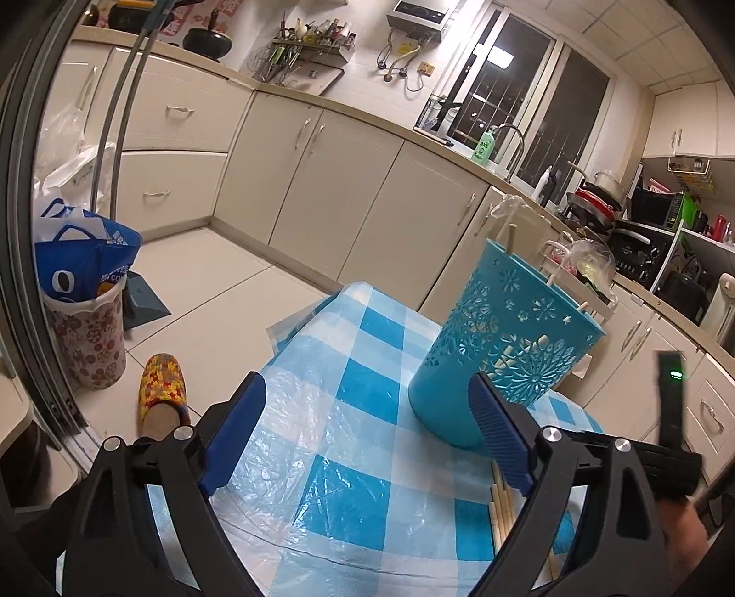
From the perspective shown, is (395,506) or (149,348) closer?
(395,506)

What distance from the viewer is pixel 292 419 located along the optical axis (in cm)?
18.9

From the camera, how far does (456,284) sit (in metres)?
1.179

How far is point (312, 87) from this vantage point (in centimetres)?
138.0

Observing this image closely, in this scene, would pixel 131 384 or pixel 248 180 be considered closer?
pixel 131 384

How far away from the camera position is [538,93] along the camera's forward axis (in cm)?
130.3

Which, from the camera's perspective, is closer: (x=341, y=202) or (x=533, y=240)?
(x=533, y=240)

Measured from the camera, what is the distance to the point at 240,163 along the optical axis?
1.204 metres

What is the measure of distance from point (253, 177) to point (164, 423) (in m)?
1.187

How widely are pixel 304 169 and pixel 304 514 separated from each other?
1.279m

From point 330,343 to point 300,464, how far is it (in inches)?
5.58

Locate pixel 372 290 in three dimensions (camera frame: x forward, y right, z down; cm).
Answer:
(43.9, 1.1, -1.2)

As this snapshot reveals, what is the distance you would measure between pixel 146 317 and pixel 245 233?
29.92 inches

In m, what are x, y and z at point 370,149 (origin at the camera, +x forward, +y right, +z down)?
(1.075, 0.019, -0.632)

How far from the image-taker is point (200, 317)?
836 mm

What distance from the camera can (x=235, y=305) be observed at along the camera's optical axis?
0.974m

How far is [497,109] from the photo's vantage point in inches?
56.63

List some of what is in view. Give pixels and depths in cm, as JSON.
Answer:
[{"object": "blue holder", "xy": [500, 348], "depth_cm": 19.4}]
